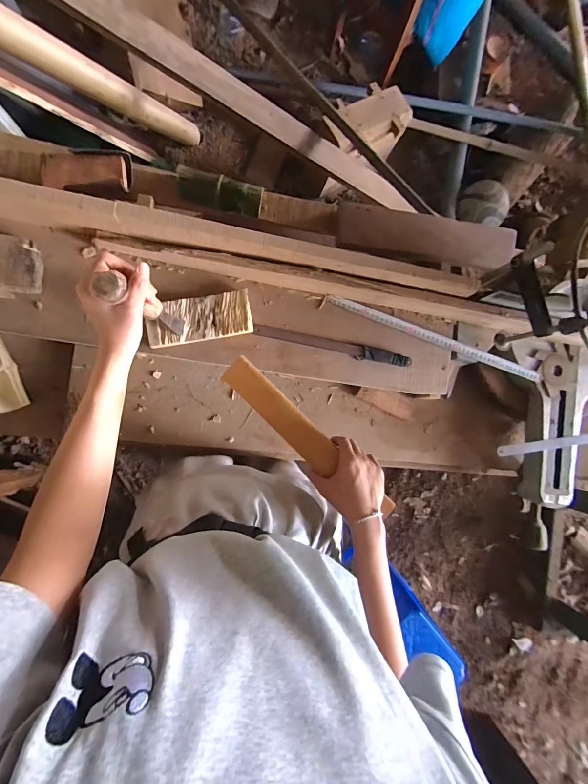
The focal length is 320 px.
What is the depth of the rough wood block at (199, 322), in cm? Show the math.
Endpoints: (145, 327), (250, 310)
Actual size ≈ 18.3 cm
Apparent size = sqrt((250 - 145)^2 + (327 - 310)^2) = 106 px
Depth = focal length * actual size / apparent size = 320 * 18.3 / 106 = 55.2 cm
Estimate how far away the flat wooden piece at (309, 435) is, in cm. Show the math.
Endpoints: (231, 365), (384, 516)
Actual size ≈ 30.9 cm
Apparent size = sqrt((384 - 231)^2 + (516 - 365)^2) = 215 px
Depth = focal length * actual size / apparent size = 320 * 30.9 / 215 = 46.0 cm
